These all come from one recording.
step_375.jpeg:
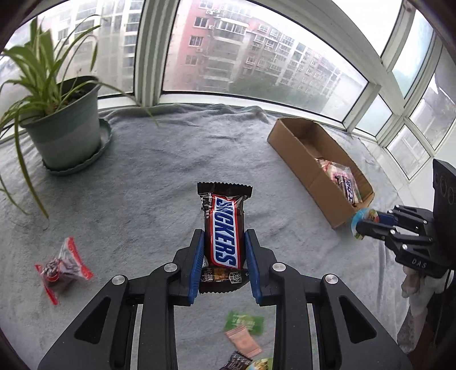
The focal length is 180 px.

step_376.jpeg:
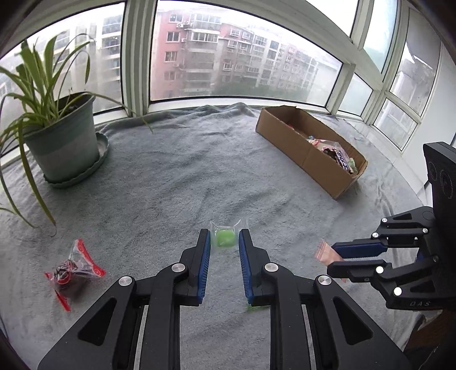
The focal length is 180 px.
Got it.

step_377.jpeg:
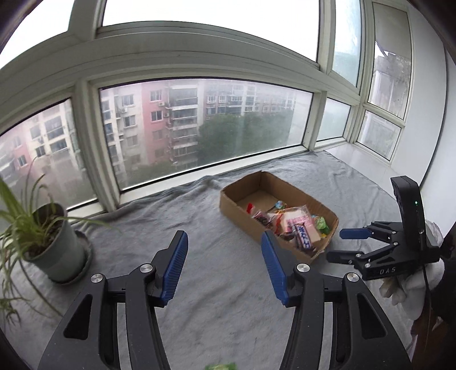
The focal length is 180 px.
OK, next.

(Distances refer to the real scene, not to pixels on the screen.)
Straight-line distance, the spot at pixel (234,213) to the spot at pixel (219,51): 37 cm.
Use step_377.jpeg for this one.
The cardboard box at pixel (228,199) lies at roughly 38 cm from the camera.
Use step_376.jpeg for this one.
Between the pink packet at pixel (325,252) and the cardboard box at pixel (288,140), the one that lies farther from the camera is the cardboard box.
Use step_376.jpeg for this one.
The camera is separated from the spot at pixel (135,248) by 17 cm.
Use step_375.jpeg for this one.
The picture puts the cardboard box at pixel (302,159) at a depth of 31 cm.
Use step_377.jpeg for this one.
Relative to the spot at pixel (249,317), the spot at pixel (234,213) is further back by 15 cm.
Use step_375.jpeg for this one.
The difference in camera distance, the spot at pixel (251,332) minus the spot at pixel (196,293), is 8 cm.
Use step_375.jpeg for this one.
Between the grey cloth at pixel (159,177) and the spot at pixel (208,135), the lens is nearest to the grey cloth at pixel (159,177).
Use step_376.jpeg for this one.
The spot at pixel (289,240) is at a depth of 22 cm.
